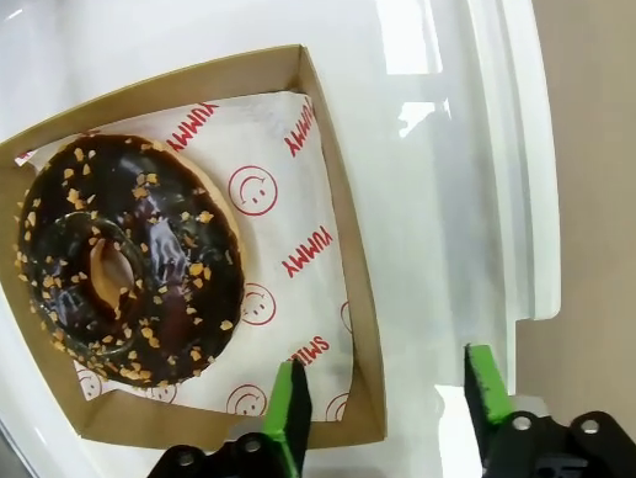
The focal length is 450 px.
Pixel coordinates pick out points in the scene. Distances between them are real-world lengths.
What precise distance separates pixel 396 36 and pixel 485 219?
74 millimetres

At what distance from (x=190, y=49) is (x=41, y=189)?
0.253 feet

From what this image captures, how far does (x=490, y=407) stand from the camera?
103 mm

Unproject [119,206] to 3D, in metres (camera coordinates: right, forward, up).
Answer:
(-0.069, 0.145, 0.012)

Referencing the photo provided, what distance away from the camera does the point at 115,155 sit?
143mm

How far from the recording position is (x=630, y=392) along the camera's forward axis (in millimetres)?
188

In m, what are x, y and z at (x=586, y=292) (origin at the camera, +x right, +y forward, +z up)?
(0.116, 0.169, -0.023)

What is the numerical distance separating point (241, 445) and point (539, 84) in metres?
0.141

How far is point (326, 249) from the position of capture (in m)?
0.164

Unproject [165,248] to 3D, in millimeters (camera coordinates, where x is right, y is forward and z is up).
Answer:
(-53, 148, -3)

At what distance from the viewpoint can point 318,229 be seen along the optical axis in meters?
0.162

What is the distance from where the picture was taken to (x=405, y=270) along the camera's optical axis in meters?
0.164

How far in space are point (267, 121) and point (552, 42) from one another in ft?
0.359

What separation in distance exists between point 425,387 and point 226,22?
6.35 inches

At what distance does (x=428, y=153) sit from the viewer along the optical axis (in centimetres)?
15.0

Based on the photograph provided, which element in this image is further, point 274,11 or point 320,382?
point 320,382

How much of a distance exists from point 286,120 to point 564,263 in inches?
4.87

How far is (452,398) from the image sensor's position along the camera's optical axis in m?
0.182

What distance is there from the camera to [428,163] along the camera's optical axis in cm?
15.1
